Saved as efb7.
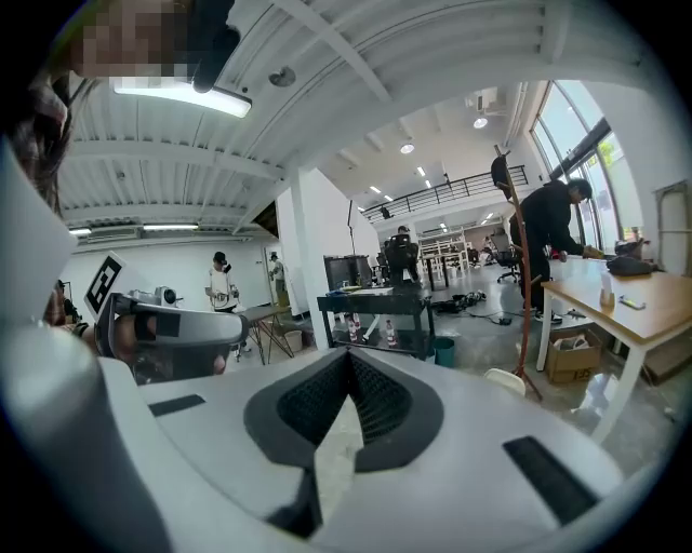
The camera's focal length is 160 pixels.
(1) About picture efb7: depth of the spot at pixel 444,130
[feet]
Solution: 14.4
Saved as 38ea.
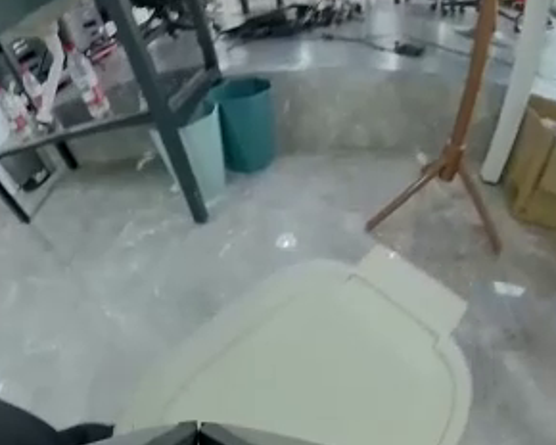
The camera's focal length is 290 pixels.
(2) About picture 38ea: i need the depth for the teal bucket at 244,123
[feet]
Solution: 3.2
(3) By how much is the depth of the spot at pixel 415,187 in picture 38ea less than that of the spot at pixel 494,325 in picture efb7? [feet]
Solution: 1.5
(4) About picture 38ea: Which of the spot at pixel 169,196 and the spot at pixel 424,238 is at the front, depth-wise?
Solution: spot at pixel 424,238
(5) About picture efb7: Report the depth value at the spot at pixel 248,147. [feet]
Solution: 5.5
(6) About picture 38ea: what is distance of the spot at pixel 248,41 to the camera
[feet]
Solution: 5.0
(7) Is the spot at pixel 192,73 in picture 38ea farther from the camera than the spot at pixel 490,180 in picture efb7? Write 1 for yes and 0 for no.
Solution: 0
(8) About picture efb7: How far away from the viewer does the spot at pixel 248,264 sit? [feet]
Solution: 15.3
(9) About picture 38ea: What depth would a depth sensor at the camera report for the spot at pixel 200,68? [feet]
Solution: 3.3
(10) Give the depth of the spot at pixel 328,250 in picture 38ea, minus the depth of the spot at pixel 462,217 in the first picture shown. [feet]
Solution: -15.6
